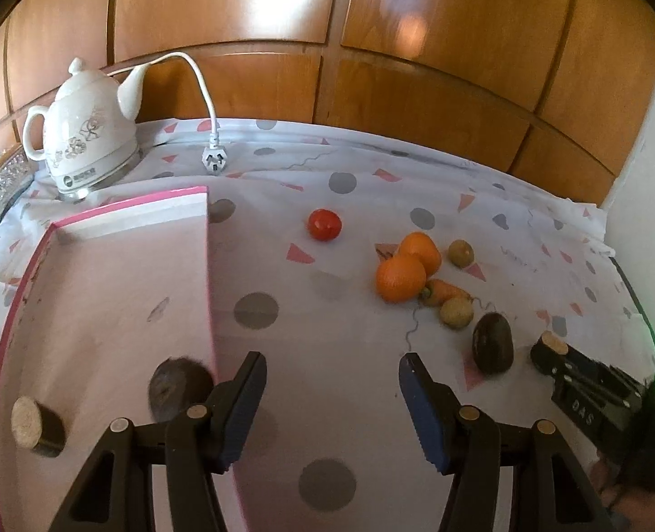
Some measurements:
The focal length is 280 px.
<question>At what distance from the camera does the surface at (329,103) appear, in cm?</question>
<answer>About 37.9 cm from the camera.</answer>
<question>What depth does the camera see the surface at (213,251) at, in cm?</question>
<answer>Looks like 21.2 cm.</answer>
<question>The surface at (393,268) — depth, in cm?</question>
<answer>Estimated at 19.4 cm.</answer>
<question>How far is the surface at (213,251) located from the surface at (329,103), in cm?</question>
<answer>Just about 30.8 cm.</answer>
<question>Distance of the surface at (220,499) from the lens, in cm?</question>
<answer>Roughly 9.4 cm.</answer>
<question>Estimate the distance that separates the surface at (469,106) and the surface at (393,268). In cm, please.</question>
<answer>Looks like 37.2 cm.</answer>
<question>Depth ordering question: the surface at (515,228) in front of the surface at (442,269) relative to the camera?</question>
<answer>No</answer>
